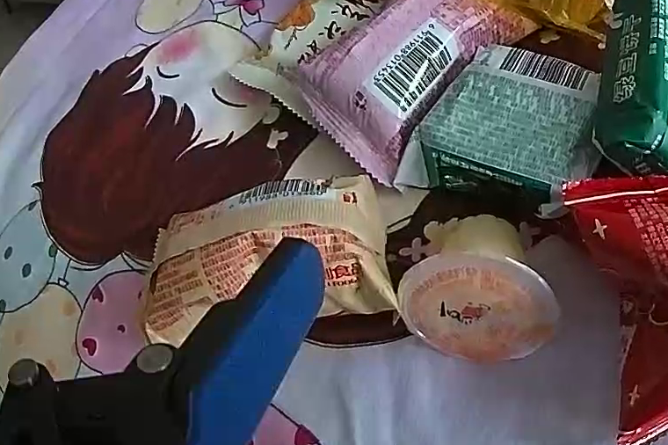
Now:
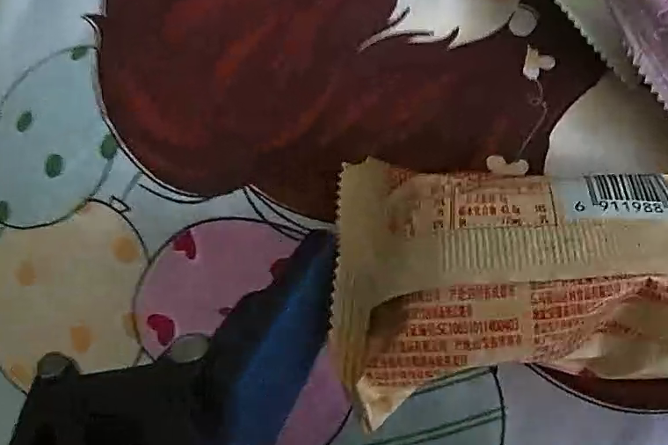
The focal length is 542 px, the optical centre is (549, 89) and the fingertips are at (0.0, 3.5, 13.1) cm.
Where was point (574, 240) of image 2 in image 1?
[225, 223]
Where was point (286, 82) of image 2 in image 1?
[140, 192]
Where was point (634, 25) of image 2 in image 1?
[307, 92]
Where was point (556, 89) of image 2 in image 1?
[289, 150]
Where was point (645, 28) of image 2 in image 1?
[312, 92]
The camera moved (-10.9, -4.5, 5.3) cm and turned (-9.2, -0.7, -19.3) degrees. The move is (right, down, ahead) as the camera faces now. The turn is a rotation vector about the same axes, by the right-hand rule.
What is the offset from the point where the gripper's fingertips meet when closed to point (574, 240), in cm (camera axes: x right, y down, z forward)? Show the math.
In image 1: (225, 223)
Lens distortion: too large to triangulate
Depth by eye ≈ 9.6 cm
Right of the camera = (x − centre x) × depth ÷ focal length = (574 − 549) × 9.6 ÷ 542 = 0.4 cm
Down from the camera = (y − centre y) × depth ÷ focal length = (240 − 89) × 9.6 ÷ 542 = 2.7 cm
From the fingertips = (right, down, depth) − fingertips = (0.4, 2.7, 9.6) − (0.0, 3.5, 13.1) = (0.4, -0.8, -3.5) cm
Between the fingers? maybe
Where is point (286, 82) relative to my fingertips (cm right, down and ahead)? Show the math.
In image 1: (140, 192)
Lens distortion: too large to triangulate
Depth by eye ≈ 13.7 cm
Right of the camera ≈ -7.3 cm
Down from the camera ≈ -0.2 cm
From the fingertips = (right, down, depth) − fingertips = (-7.3, -0.2, 13.7) − (0.0, 3.5, 13.1) = (-7.3, -3.7, 0.6) cm
Between the fingers? no
